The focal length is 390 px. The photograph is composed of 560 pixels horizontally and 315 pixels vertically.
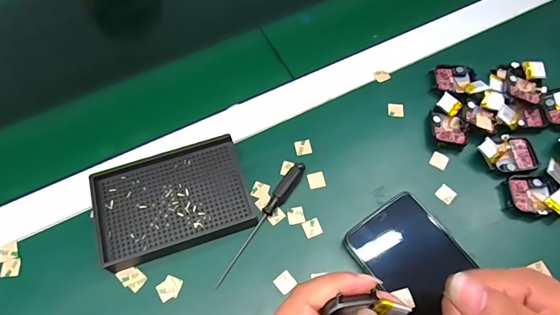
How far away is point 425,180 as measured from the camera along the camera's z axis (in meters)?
0.374

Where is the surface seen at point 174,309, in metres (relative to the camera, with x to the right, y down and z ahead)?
(-0.089, 0.129, 0.327)

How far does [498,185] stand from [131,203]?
34.6 centimetres

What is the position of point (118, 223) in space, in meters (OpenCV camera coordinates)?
(-0.144, 0.059, 0.344)

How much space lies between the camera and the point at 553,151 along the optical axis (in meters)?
0.376

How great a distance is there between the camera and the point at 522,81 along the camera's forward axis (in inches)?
15.80

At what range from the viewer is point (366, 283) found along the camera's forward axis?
229 mm

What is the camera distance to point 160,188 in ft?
1.179

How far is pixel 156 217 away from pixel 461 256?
0.884 ft

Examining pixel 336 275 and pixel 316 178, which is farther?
pixel 316 178

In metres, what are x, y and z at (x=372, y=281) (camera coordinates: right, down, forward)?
(0.055, 0.074, 0.229)

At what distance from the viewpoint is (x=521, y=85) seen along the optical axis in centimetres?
40.0

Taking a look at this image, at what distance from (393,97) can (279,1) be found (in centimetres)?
150.1

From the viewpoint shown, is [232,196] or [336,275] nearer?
[336,275]

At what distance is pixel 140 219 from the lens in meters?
0.347

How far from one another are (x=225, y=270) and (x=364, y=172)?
162mm

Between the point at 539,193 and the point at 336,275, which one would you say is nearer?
the point at 336,275

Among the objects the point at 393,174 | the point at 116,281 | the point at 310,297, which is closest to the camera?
the point at 310,297

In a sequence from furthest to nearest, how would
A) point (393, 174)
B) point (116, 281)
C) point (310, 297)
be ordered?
point (393, 174) → point (116, 281) → point (310, 297)

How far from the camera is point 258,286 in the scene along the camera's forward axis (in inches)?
13.11

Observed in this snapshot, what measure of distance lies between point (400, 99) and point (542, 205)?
0.543ft

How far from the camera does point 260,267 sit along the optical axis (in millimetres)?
340

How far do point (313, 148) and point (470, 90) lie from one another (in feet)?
0.566
